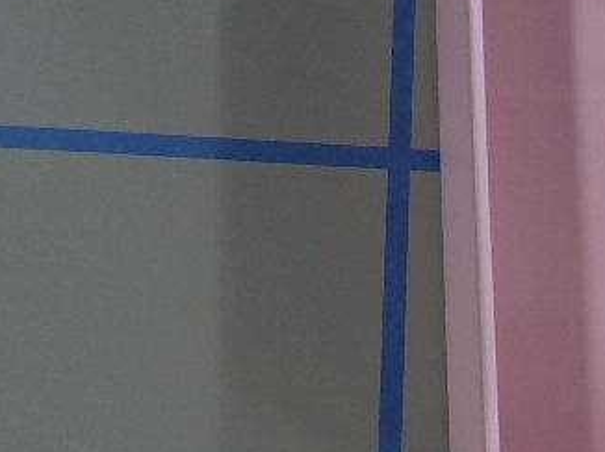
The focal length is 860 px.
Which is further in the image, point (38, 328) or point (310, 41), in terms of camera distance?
point (310, 41)

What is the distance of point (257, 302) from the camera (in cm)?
36.3

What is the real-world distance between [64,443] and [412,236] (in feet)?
0.557

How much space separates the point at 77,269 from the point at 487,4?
212mm

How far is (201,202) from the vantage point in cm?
37.1

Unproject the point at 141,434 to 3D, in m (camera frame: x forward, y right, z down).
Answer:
(0.351, -0.066, 0.086)

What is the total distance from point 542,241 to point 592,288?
0.029 meters

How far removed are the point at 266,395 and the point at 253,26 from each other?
16.1 centimetres

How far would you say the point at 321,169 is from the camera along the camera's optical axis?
37.6 cm

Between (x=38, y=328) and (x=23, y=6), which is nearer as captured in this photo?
(x=38, y=328)

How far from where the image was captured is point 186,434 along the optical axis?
0.351 metres

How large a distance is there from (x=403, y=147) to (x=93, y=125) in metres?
0.134

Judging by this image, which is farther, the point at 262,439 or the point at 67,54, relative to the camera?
the point at 67,54

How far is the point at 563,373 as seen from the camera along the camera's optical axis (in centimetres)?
36.0

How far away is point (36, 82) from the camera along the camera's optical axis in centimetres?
37.8

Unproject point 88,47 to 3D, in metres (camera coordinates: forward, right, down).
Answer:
(0.382, -0.093, -0.077)

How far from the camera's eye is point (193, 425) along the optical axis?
0.352 meters

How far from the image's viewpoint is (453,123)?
341 millimetres

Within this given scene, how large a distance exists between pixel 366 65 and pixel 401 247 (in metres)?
0.082

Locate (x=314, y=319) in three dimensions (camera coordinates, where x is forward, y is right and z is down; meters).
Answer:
(0.363, 0.005, 0.040)

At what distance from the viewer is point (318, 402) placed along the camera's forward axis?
356 millimetres
